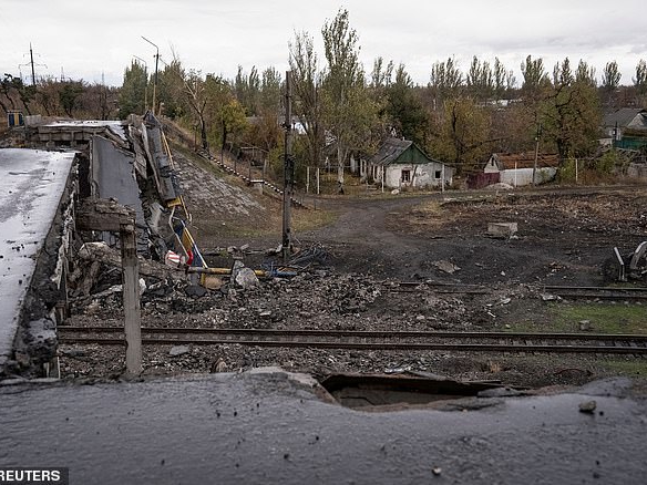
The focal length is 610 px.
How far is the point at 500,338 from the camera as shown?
1159cm

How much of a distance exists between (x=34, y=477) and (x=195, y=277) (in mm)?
11518

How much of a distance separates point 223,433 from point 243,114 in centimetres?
4067

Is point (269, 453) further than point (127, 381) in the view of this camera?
No

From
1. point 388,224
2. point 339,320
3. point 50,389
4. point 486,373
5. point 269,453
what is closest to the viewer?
point 269,453

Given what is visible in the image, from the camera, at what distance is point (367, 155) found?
4342 centimetres

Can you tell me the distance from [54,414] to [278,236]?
2029cm

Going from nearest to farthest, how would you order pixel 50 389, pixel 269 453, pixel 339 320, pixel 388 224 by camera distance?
pixel 269 453 → pixel 50 389 → pixel 339 320 → pixel 388 224

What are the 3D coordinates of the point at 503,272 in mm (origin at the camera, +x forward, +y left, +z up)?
(17291, -5095, -862)

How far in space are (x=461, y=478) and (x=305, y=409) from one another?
1.09m

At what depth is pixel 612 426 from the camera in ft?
11.3

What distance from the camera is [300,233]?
80.4 feet

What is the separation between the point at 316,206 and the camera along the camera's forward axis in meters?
31.9

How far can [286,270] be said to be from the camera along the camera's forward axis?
16.9 metres

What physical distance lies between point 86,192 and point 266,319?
537cm

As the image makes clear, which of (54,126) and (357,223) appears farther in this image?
(357,223)

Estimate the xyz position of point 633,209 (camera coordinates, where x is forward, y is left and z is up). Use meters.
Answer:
(28.15, -14.28, 1.51)

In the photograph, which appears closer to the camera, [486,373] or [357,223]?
[486,373]

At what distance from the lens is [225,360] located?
9824 mm

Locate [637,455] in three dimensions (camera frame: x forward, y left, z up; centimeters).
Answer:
(315, -162, -110)

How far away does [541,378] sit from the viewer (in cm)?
971

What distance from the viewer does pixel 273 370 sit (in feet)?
13.9

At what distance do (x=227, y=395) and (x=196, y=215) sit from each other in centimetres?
2243
